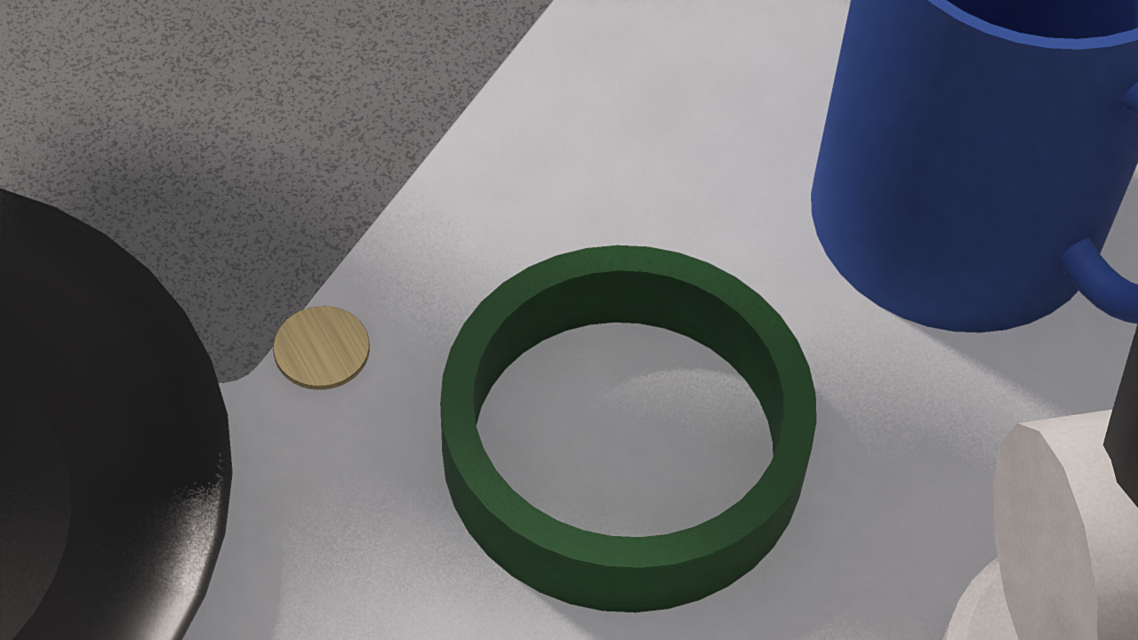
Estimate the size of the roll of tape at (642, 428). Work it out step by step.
True size ~ 9.0 cm
Edge pixels: (441, 428), (814, 428)
Apparent size = 814 - 441 = 373 px
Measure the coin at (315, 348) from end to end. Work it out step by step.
True size ~ 2.5 cm
Edge pixels: (273, 348), (369, 348)
Apparent size = 369 - 273 = 96 px
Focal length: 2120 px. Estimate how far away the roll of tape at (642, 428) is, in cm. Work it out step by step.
Depth = focal length * true size / apparent size = 2120 * 9.0 / 373 = 51.2 cm
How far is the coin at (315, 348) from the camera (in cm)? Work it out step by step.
Depth = focal length * true size / apparent size = 2120 * 2.5 / 96 = 55.2 cm
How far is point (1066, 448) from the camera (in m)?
0.401
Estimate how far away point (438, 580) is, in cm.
51.5
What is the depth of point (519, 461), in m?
0.534
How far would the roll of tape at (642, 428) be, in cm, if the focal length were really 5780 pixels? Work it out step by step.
Depth = focal length * true size / apparent size = 5780 * 9.0 / 373 = 139.5 cm
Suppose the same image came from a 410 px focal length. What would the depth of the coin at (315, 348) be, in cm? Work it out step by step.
Depth = focal length * true size / apparent size = 410 * 2.5 / 96 = 10.7 cm
